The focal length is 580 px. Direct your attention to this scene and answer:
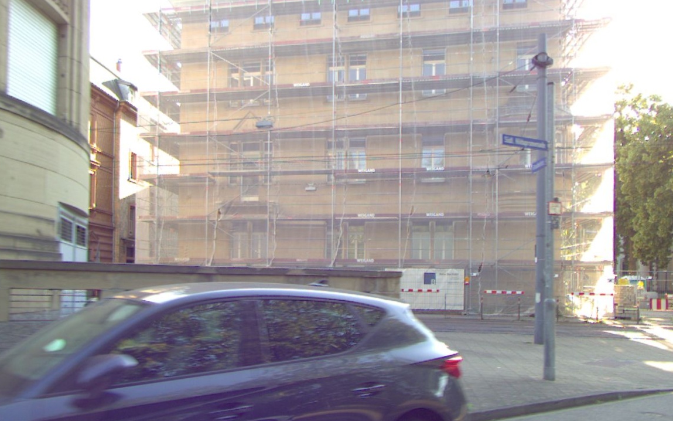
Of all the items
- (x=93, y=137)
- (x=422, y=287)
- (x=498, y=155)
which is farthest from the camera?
(x=93, y=137)

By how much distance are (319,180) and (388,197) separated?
3452 mm

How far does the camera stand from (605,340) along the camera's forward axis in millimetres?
14911

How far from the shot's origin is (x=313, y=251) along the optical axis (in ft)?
94.0

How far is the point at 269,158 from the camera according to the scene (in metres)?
27.6

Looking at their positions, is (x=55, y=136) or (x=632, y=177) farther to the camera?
(x=632, y=177)

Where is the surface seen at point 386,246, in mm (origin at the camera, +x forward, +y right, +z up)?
(28394, 2382, -1697)

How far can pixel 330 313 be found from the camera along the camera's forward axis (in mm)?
3717

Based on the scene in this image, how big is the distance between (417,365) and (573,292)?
78.7 feet

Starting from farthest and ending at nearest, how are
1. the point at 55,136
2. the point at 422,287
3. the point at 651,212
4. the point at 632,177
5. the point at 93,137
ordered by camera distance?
the point at 632,177, the point at 651,212, the point at 93,137, the point at 422,287, the point at 55,136

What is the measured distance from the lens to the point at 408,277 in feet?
85.2

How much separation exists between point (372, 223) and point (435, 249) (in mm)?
3223

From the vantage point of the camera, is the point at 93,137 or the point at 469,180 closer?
the point at 469,180

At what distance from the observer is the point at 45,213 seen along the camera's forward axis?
29.4 ft

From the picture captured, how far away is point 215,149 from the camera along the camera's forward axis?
28032mm

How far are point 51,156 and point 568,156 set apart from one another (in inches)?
892

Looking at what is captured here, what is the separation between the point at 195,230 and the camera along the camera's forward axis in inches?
1155

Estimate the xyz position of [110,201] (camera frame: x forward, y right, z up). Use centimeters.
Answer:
(3650, -1474, 58)

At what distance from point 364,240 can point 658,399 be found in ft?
68.3

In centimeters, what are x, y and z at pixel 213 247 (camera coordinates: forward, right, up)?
(2910, -635, -182)

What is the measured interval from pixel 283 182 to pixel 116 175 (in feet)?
45.8

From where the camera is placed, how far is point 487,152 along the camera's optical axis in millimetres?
26838

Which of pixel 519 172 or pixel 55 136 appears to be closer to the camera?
pixel 55 136
